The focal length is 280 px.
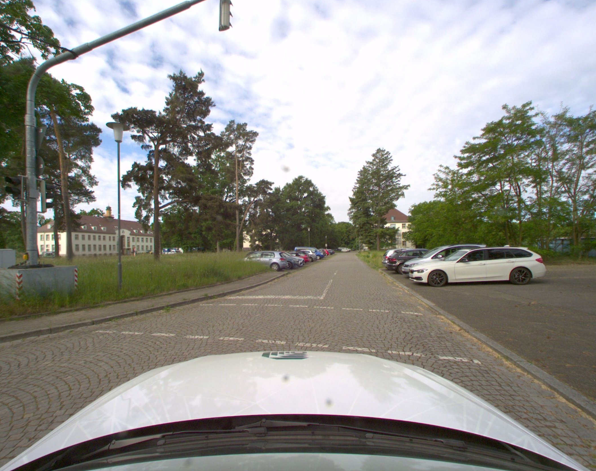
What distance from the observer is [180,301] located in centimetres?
818

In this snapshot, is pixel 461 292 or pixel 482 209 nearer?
pixel 461 292

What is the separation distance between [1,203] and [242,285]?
17221 mm

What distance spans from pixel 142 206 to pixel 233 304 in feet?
224

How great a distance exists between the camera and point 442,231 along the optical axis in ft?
65.6

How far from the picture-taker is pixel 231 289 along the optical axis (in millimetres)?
10585

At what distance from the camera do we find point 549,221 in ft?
54.5

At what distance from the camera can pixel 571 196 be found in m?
19.9

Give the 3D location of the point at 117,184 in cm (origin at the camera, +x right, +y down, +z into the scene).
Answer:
(-565, -157, 830)

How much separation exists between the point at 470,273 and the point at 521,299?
2.81 meters

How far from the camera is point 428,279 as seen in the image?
11.1 m

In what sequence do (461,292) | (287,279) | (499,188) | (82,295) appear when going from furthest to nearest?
(499,188)
(287,279)
(461,292)
(82,295)

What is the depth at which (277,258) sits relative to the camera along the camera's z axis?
1971 cm

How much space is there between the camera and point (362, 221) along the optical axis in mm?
80503

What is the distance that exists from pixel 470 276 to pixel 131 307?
1172cm

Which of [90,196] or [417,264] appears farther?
[90,196]

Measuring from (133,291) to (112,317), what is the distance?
2.23 metres

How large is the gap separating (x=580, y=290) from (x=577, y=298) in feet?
5.93

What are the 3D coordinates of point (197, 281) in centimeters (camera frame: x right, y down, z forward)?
(-410, 185, 1076)

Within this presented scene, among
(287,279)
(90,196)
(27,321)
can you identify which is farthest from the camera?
(90,196)

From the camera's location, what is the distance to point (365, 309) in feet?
23.4

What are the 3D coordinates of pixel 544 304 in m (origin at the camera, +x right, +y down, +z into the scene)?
(6.19, 1.74, 7.34)
